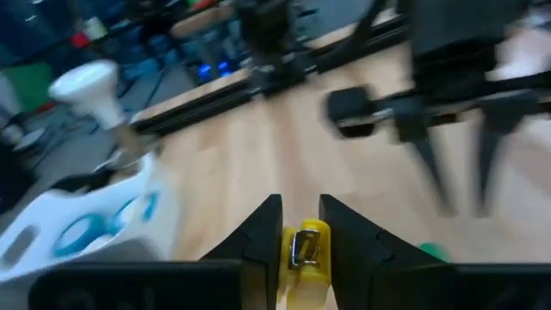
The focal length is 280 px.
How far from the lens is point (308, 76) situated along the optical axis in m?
0.50

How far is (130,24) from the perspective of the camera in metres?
3.40

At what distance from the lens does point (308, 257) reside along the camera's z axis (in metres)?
0.08

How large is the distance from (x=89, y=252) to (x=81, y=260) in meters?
0.01

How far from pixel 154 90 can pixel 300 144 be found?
3517mm

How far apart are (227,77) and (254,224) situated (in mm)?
641

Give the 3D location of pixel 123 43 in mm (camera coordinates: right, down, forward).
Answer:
(-2018, -1498, 3627)

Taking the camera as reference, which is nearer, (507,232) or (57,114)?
(507,232)

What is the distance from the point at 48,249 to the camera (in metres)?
0.36

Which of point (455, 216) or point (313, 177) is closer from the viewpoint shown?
point (455, 216)

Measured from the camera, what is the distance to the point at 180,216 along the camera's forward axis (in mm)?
357

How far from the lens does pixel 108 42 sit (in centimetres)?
352.9

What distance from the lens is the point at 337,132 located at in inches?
9.91

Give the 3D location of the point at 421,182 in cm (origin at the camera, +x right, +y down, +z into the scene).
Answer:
(14.2, 2.4, 27.4)

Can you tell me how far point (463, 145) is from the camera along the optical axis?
0.29 meters

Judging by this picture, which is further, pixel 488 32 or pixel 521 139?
pixel 521 139

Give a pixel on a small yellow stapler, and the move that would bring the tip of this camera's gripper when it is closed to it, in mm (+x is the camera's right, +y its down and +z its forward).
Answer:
(306,253), offset (-1, 9, -28)

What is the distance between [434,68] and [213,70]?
1.80 metres
